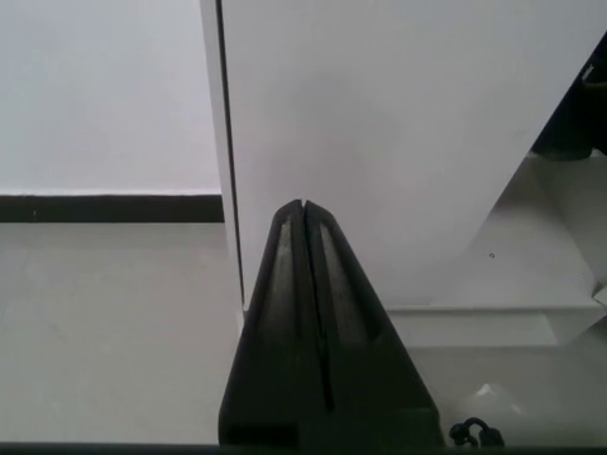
Which one's further back, the point at (387, 297) or the point at (506, 32)? Tell me briefly.
The point at (387, 297) is more distant.
what is distance of the point at (429, 75) to the camera
Round it. Tell me briefly.
I'd say 25 cm.
Work out how far the point at (424, 201) is from the camera's viewpoint. Round it. Tell me briefly.
Its depth is about 34 cm.
Do you think the point at (116, 94) or the point at (269, 48) is closer to the camera? Tell me briefly.
Closer: the point at (269, 48)
